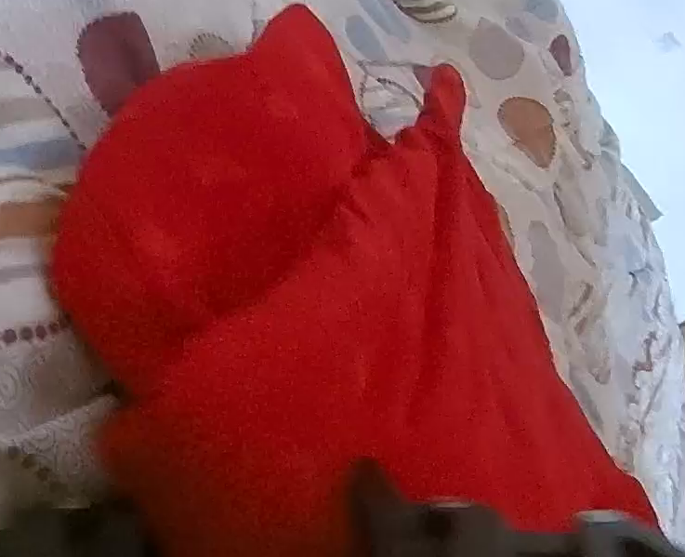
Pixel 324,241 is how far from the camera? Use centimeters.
16.7 cm
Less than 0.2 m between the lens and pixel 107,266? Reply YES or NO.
YES
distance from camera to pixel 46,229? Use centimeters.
14.7 cm
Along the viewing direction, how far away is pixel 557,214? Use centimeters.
52.2 cm
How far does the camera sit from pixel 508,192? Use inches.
17.7 in
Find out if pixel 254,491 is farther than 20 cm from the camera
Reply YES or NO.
NO
